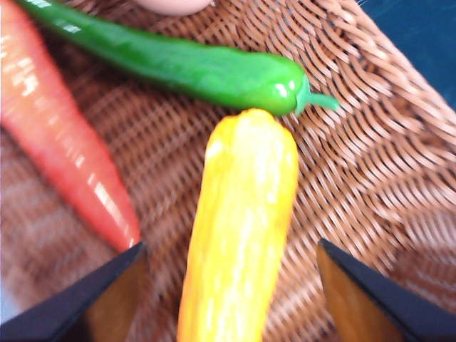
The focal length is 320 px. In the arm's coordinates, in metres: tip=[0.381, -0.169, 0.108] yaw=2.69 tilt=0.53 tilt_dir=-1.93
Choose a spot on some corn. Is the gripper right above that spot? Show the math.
Corn: at (242, 228)
Going straight down, the gripper lands at: (238, 246)
Gap right in the picture ≈ 0.002 m
Gap up in the picture ≈ 0.008 m
Picture right, in the arm's axes = (cos(yaw), sin(yaw)) = (cos(2.69), sin(2.69)) = (-0.900, 0.436)
Picture up, in the arm's axes = (-sin(yaw), cos(yaw)) = (-0.436, -0.900)
Move = gap right × picture right + gap up × picture up = 0.002 × (-0.900, 0.436) + 0.008 × (-0.436, -0.900) = (-0.005, -0.006) m
Target = tip + move = (0.381, -0.169) + (-0.005, -0.006) = (0.376, -0.175) m
Distance to move = √((-0.005)² + (-0.006)²) = 0.008 m
Lined up (within 0.02 m)? 0.008 < 0.02, so yes
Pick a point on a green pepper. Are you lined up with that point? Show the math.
Green pepper: at (199, 67)
Going straight down, the gripper lands at: (238, 246)
Gap right in the picture ≈ -0.021 m
Gap up in the picture ≈ 0.093 m
Picture right, in the arm's axes = (cos(yaw), sin(yaw)) = (cos(2.69), sin(2.69)) = (-0.900, 0.436)
Picture up, in the arm's axes = (-sin(yaw), cos(yaw)) = (-0.436, -0.900)
Move = gap right × picture right + gap up × picture up = -0.021 × (-0.900, 0.436) + 0.093 × (-0.436, -0.900) = (-0.022, -0.093) m
Target = tip + move = (0.381, -0.169) + (-0.022, -0.093) = (0.359, -0.262) m
Distance to move = √((-0.022)² + (-0.093)²) = 0.096 m
Lined up (within 0.02 m)? 0.096 ≥ 0.02, so no
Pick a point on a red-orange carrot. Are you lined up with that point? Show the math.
Red-orange carrot: at (64, 143)
Going straight down, the gripper lands at: (238, 246)
Gap right in the picture ≈ -0.088 m
Gap up in the picture ≈ 0.051 m
Picture right, in the arm's axes = (cos(yaw), sin(yaw)) = (cos(2.69), sin(2.69)) = (-0.900, 0.436)
Picture up, in the arm's axes = (-sin(yaw), cos(yaw)) = (-0.436, -0.900)
Move = gap right × picture right + gap up × picture up = -0.088 × (-0.900, 0.436) + 0.051 × (-0.436, -0.900) = (0.057, -0.084) m
Target = tip + move = (0.381, -0.169) + (0.057, -0.084) = (0.438, -0.253) m
Distance to move = √(0.057² + (-0.084)²) = 0.102 m
Lined up (within 0.02 m)? 0.102 ≥ 0.02, so no
